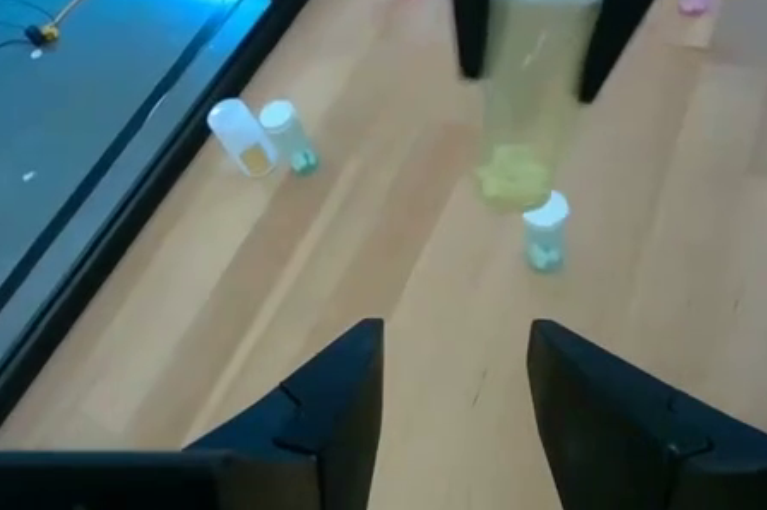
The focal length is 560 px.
the white-capped bottle at (235, 125) in-plane gripper correction (centimetres; positive means right and down):
(-14.2, -0.5)
TCP vertical move in camera frame for the round white cap at (276, 115):
up
left or right from the gripper to the round white cap at (276, 115):
left
forward distance from the fingertips along the gripper's pointing direction to the white-capped bottle at (235, 125) (centimetres):
33.7
